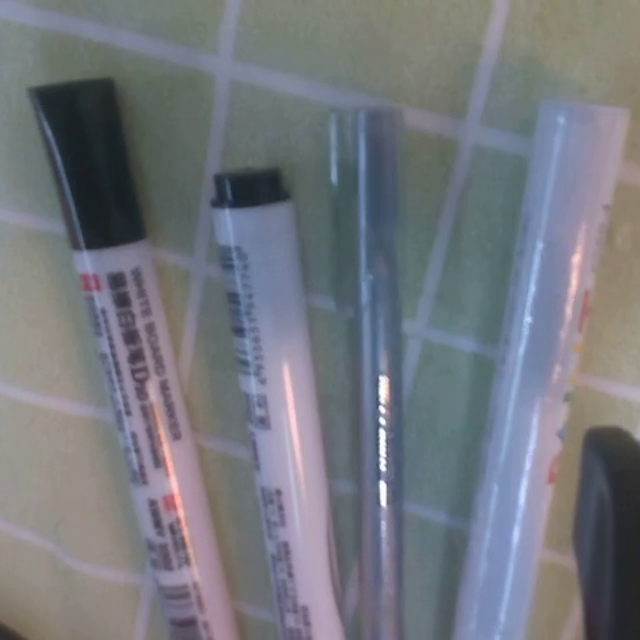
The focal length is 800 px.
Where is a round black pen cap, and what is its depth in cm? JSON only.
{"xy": [79, 120], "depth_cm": 15.4}
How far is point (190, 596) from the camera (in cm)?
18.3
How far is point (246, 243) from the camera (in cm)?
15.4
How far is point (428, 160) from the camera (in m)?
0.156
